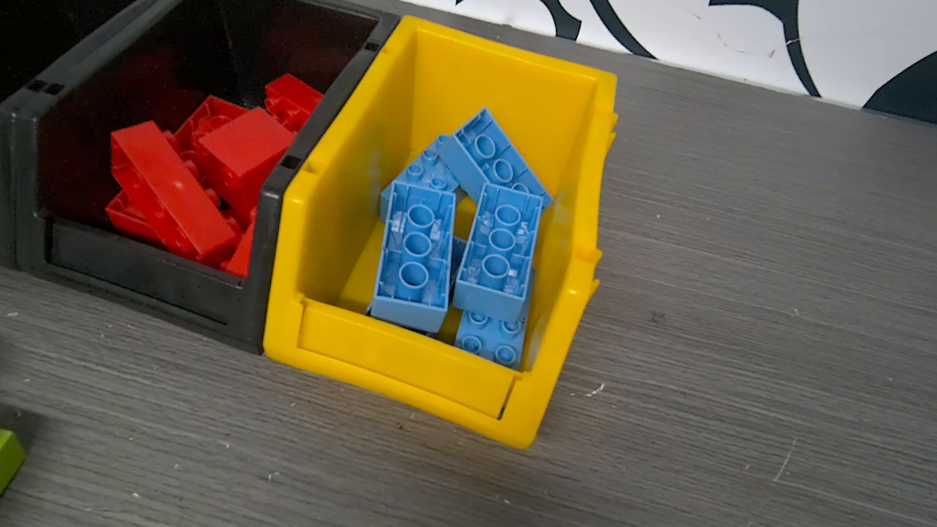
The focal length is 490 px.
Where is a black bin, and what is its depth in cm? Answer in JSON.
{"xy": [233, 30], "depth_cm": 29.5}
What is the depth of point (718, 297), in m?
0.287
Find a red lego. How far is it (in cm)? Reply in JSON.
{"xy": [166, 193], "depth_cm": 22.0}
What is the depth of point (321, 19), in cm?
27.4
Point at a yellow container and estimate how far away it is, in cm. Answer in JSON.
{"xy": [441, 73], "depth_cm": 27.1}
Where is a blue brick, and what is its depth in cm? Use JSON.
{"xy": [489, 292], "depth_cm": 21.7}
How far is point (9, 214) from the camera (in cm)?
21.4
